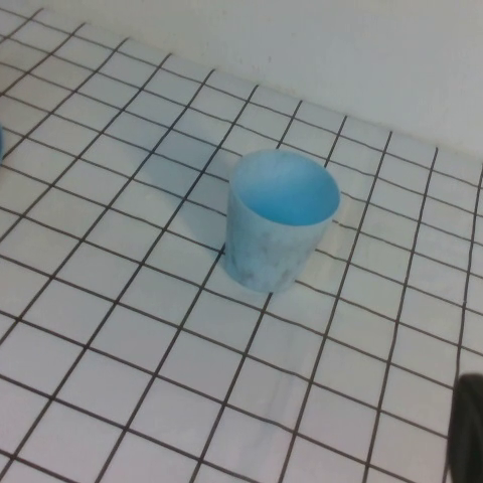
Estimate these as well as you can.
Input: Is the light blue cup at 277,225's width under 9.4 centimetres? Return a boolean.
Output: true
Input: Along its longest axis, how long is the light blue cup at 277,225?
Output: 10.5 centimetres
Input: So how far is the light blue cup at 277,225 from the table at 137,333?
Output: 12.1 centimetres
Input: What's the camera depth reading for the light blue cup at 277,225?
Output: 38.6 centimetres
